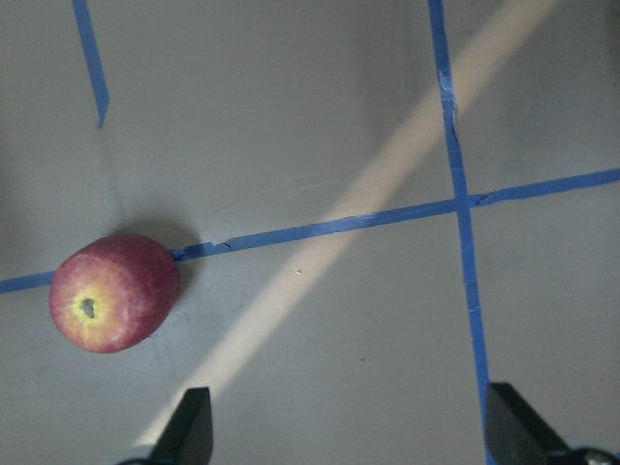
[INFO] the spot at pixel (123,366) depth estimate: 14 in.
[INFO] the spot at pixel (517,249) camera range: 14 in.
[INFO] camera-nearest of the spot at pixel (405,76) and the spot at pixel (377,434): The spot at pixel (405,76).
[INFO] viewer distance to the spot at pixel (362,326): 14 in.
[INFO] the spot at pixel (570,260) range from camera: 14 in.
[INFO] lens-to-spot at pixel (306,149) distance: 13 in.
